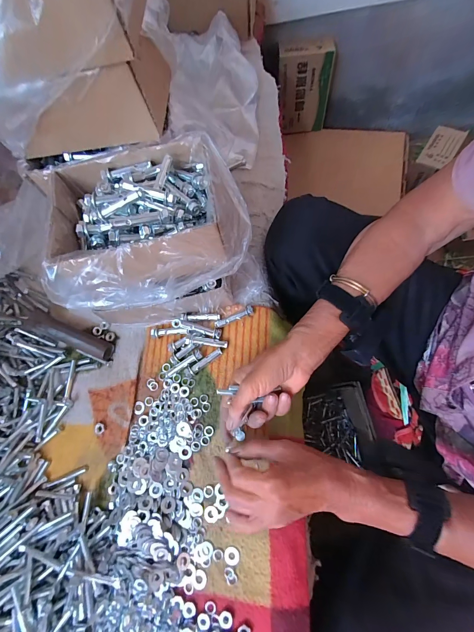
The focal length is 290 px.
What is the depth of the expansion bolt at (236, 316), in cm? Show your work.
Edges: (215, 327), (253, 308)
True size ≈ 5.8 cm
Size in pixels = √((253 − 215)² + (327 − 308)²) = 42 px
Depth = focal length × true size ÷ size in pixels = 290 × 5.8 ÷ 42 = 40.0 cm
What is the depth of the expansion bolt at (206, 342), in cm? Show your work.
Edges: (185, 337), (227, 344)
True size ≈ 5.9 cm
Size in pixels = √((227 − 185)² + (344 − 337)²) = 43 px
Depth = focal length × true size ÷ size in pixels = 290 × 5.9 ÷ 43 = 39.8 cm
